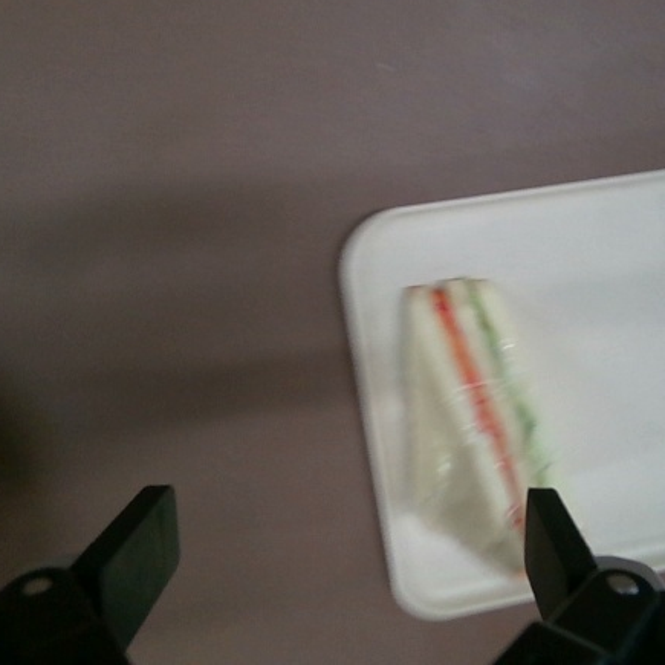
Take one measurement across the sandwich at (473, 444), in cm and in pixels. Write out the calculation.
Actual size: about 14.5 cm
Edge pixels: (441, 282), (497, 566)
Size in pixels = sqrt((497 - 441)^2 + (566 - 282)^2) = 289 px
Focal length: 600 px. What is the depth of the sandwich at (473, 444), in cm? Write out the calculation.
Depth = focal length * actual size / size in pixels = 600 * 14.5 / 289 = 30.1 cm
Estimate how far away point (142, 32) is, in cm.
27.9
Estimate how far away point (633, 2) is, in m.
0.307
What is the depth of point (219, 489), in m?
0.347
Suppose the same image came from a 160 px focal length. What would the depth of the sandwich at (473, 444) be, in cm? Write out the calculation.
Depth = focal length * actual size / size in pixels = 160 * 14.5 / 289 = 8.0 cm
